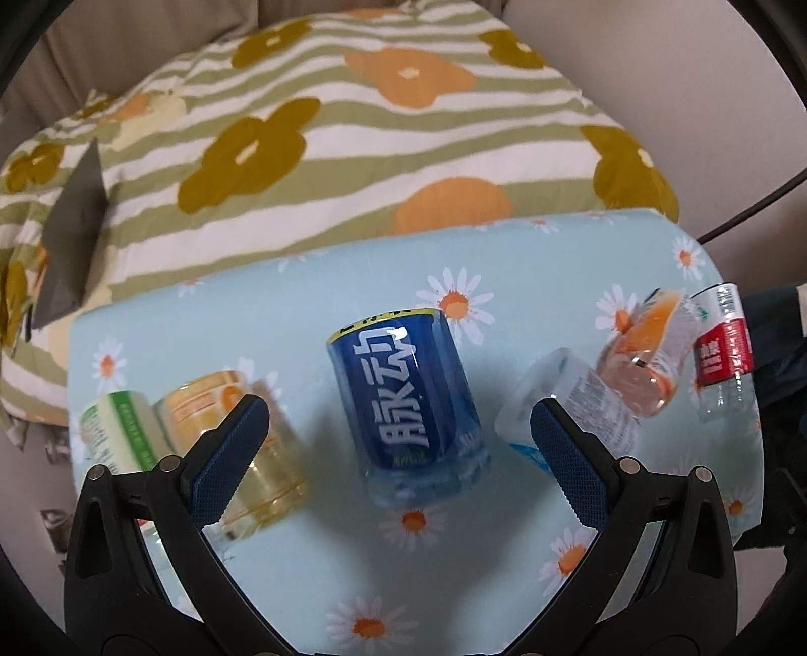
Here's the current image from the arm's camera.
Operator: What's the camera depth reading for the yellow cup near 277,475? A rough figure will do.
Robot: Depth: 5 in.
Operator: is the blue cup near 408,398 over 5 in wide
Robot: no
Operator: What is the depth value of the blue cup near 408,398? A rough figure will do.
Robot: Looks like 5 in.
